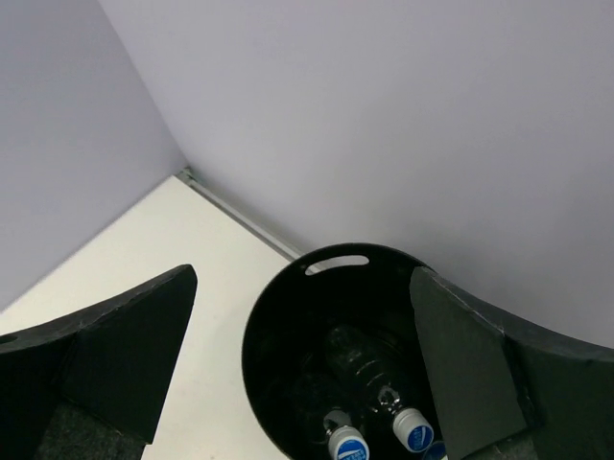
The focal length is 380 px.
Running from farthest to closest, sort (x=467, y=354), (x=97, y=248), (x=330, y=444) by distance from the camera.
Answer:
1. (x=97, y=248)
2. (x=330, y=444)
3. (x=467, y=354)

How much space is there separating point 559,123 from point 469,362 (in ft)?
0.663

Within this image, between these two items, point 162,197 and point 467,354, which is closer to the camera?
point 467,354

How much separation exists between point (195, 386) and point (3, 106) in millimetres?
458

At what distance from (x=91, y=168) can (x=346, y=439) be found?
1.904ft

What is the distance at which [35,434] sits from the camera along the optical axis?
0.069 meters

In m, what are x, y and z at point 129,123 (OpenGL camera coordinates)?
(-0.317, 0.177, -0.635)

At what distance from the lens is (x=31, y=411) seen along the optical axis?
0.216ft

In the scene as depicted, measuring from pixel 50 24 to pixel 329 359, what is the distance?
56.9 centimetres

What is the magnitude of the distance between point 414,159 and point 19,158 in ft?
1.823

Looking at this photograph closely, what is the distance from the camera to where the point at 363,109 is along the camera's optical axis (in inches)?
13.05

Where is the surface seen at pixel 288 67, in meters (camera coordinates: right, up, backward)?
(-0.026, 0.152, -0.358)

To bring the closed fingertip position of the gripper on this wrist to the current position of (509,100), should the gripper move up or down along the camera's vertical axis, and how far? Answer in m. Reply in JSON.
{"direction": "up", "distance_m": 0.100}

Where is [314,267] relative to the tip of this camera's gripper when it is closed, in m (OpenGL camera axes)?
(0.004, -0.024, -0.255)

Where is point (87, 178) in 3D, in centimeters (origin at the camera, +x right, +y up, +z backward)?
(-38.5, 8.2, -63.1)

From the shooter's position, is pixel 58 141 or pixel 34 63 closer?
pixel 34 63

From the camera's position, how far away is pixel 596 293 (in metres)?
0.304

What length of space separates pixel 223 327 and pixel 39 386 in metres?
0.537

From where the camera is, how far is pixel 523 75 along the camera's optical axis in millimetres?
222

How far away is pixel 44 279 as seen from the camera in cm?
65.7

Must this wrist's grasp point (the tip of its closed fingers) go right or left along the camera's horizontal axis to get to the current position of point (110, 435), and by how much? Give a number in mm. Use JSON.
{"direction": "left", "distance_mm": 44}

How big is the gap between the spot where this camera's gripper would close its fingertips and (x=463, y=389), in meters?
0.073

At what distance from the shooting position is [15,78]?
0.488 m

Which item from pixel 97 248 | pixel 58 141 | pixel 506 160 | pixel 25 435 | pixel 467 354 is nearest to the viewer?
pixel 25 435

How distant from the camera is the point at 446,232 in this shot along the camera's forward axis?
0.375 m

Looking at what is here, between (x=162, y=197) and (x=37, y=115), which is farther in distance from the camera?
(x=162, y=197)

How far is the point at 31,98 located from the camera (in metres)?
0.512
